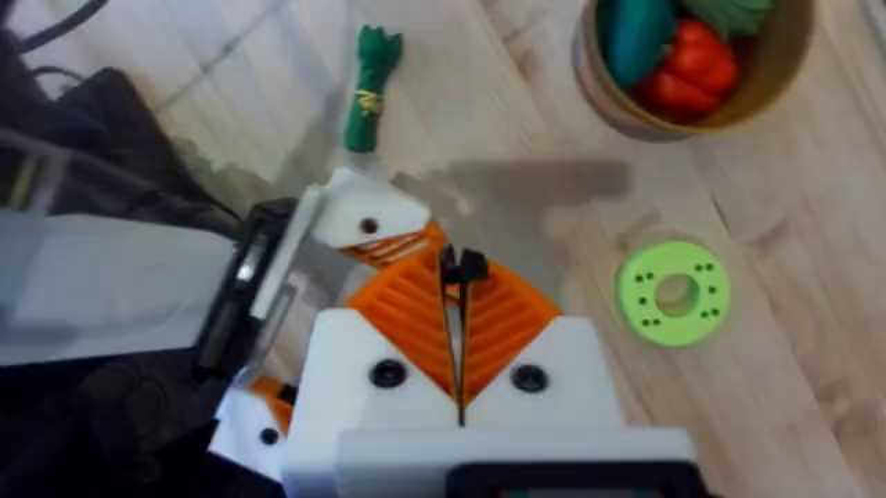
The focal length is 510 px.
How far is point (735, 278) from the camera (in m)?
0.432
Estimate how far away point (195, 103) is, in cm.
43.0
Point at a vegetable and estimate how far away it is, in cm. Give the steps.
Location: (368, 85)
Opposite edges: (363, 152), (382, 27)
Span in pixels = √((382 - 363)² + (152 - 27)²) = 126 px
Real span ≈ 9.7 cm
Depth = focal length × real span / span in pixels = 510 × 9.7 / 126 = 39.3 cm
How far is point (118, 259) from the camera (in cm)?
20.2
